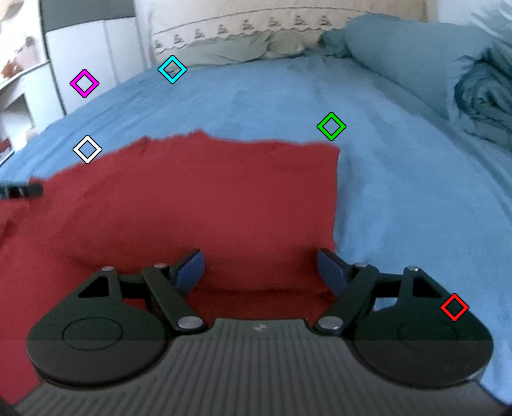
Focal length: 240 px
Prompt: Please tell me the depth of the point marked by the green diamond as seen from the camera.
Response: about 331 mm

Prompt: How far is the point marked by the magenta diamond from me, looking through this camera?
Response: about 973 mm

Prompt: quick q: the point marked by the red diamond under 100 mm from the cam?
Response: yes

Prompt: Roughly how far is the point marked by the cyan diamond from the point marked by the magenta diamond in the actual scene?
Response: about 578 mm

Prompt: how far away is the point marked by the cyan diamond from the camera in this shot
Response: about 1002 mm

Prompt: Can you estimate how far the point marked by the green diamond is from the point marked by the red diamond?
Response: about 319 mm

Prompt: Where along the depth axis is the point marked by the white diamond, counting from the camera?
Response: about 407 mm

